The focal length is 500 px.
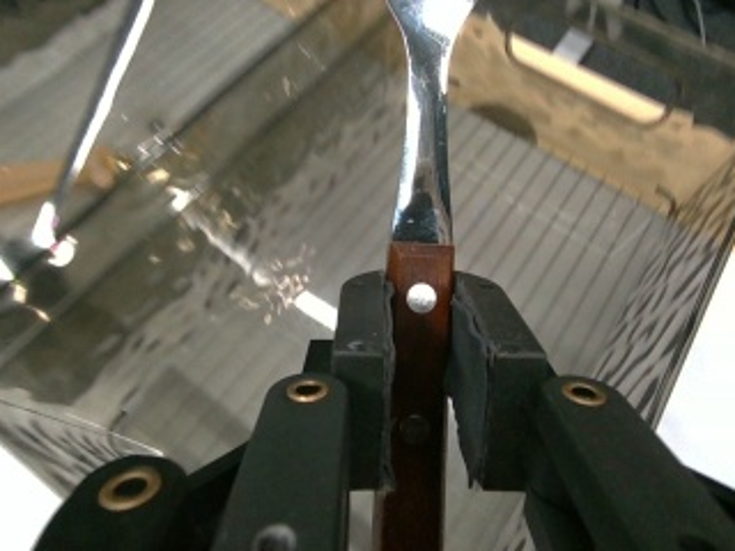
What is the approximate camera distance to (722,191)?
206 mm

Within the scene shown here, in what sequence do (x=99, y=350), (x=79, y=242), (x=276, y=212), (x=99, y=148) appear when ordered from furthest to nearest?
(x=99, y=148) > (x=276, y=212) > (x=99, y=350) > (x=79, y=242)

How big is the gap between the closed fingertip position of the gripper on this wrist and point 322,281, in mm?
121

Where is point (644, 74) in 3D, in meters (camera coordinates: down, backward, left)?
(-0.091, -0.225, -0.125)

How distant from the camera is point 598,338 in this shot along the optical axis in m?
0.23

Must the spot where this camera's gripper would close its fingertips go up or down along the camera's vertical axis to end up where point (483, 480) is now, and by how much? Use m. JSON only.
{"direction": "down", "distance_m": 0.024}

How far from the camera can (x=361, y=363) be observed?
71 millimetres

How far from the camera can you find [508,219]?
249mm

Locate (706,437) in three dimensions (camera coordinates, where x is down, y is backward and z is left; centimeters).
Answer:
(6.7, -20.5, -14.0)

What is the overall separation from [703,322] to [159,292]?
0.779 feet

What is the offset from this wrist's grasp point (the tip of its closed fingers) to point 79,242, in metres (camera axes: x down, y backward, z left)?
(-0.017, -0.045, 0.100)

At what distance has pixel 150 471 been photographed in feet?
0.19

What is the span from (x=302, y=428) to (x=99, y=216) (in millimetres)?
132

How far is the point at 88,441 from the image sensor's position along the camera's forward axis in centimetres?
18.2

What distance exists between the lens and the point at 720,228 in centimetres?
17.8

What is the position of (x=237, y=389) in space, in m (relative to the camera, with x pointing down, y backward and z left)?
(0.048, -0.209, 0.054)

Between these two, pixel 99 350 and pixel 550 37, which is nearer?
pixel 99 350

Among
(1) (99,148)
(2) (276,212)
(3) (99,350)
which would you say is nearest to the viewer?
(3) (99,350)

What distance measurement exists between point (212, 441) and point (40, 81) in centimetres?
22.8

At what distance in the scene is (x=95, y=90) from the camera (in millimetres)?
276

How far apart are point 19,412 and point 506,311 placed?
13.8 cm

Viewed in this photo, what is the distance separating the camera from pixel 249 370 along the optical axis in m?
0.21

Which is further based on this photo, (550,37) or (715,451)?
(550,37)

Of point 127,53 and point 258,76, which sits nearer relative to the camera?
point 258,76

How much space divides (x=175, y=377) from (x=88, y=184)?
108mm

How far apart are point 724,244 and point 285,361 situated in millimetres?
167

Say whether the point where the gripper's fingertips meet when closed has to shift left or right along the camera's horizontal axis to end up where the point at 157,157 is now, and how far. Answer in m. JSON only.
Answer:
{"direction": "left", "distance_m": 0.080}
